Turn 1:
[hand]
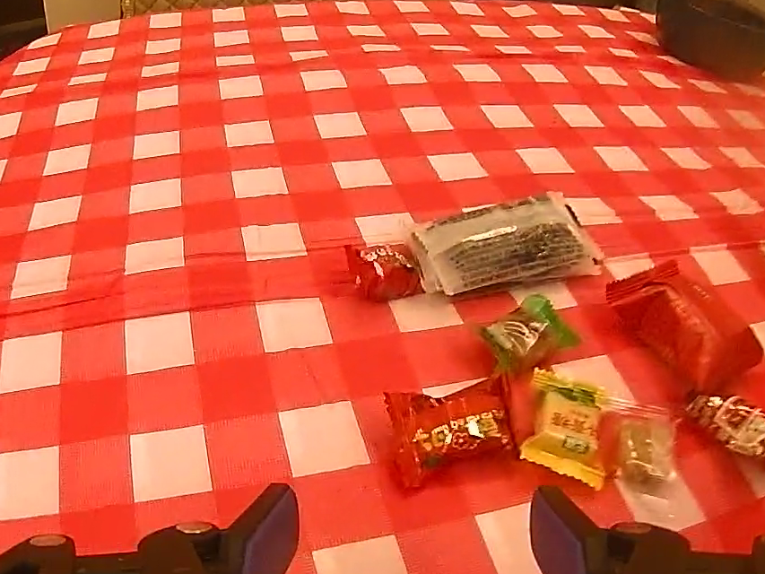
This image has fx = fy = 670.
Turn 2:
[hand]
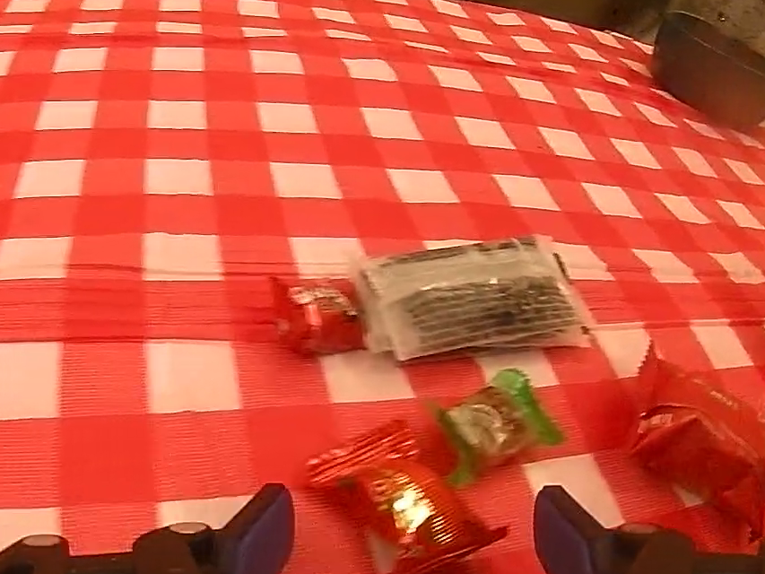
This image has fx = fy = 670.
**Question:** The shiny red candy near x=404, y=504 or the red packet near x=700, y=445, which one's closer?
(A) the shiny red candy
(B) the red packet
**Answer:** (A)

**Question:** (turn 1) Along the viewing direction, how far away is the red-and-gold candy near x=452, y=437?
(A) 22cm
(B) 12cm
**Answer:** (A)

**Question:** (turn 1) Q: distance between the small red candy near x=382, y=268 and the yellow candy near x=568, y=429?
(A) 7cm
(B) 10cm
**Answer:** (B)

